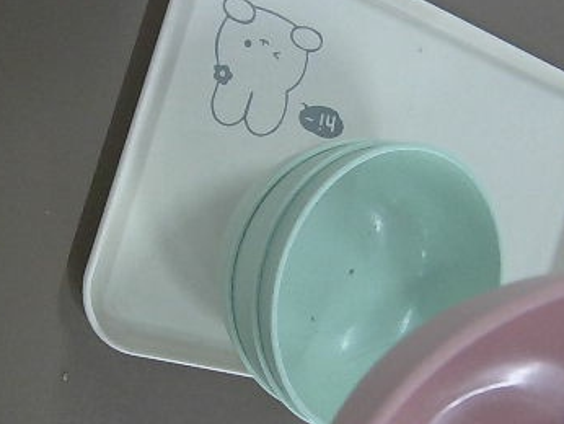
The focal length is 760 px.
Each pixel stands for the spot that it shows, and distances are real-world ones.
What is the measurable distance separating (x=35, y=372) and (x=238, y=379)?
0.11 m

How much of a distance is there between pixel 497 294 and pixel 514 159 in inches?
12.18

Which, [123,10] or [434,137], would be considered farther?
[434,137]

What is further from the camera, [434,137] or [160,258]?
[434,137]

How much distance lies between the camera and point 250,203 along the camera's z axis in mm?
342

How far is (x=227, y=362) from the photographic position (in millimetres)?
405

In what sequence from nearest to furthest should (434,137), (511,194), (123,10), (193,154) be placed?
(123,10) < (193,154) < (434,137) < (511,194)

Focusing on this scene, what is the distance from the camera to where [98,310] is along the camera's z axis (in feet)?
1.20

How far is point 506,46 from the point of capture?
456 millimetres

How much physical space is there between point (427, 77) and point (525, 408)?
0.26 meters

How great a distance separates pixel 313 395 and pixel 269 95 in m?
0.15

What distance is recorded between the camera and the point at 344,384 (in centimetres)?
37.8

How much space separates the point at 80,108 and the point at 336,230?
5.43 inches

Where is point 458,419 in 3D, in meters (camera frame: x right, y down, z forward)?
(0.049, 0.058, 0.216)

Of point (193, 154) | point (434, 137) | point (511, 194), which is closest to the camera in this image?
point (193, 154)

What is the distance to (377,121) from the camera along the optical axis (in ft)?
1.40

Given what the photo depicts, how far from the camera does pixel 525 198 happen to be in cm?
48.8

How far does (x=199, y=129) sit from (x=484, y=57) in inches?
7.30

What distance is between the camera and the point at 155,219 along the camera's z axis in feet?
1.23

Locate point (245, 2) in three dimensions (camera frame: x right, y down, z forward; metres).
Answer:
(-0.018, -0.105, 0.378)

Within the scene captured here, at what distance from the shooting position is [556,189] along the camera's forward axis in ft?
1.64

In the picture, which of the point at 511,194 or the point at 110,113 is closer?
the point at 110,113

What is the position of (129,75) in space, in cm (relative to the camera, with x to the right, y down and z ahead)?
(-7.3, -6.5, 35.8)
